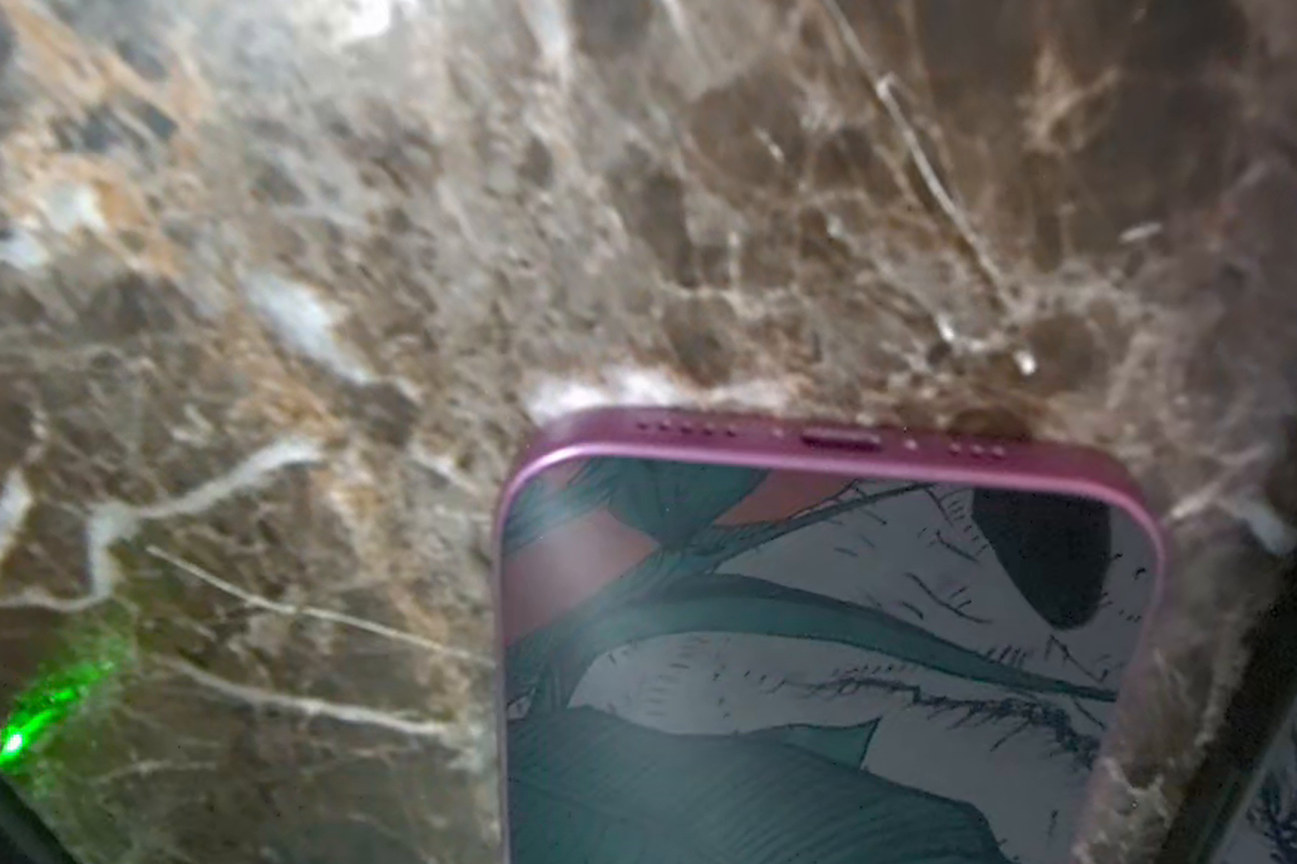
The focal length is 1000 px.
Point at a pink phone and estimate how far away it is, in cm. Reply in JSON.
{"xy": [817, 623], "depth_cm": 11.2}
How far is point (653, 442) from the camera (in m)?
0.101
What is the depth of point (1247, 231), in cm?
9.5
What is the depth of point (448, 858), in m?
0.141
